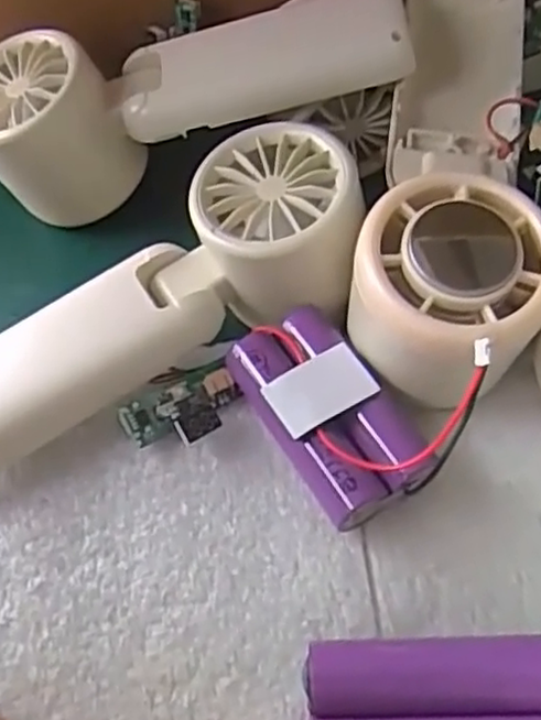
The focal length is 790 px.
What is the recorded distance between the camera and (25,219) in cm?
31.6

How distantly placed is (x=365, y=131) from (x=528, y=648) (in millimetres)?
189

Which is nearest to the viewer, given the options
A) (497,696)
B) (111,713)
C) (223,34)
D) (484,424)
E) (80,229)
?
(497,696)

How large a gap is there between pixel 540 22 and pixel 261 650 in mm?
237

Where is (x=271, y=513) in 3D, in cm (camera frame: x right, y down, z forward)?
(0.0, 4.6, 24.0)

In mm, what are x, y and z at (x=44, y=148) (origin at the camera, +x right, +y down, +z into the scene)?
(-81, -76, 282)

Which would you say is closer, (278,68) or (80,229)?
(278,68)

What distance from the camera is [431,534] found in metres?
0.232

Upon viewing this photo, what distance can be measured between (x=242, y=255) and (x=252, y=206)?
0.018 metres

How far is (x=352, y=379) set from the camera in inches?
9.31

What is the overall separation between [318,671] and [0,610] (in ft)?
0.311

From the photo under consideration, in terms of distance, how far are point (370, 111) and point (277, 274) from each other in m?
0.088

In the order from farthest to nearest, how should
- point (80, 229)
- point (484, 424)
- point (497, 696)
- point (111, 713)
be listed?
point (80, 229) > point (484, 424) > point (111, 713) > point (497, 696)

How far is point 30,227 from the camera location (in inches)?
12.47

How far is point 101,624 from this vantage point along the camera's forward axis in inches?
9.08

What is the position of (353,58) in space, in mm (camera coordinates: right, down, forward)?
(27, -100, 258)

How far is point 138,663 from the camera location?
0.224 meters

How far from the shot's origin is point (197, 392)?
0.840 ft

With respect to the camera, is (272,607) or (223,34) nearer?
(272,607)

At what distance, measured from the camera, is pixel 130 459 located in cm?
25.3

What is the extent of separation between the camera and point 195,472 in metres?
0.248

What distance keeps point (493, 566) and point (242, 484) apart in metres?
0.076

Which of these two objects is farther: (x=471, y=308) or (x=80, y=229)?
(x=80, y=229)
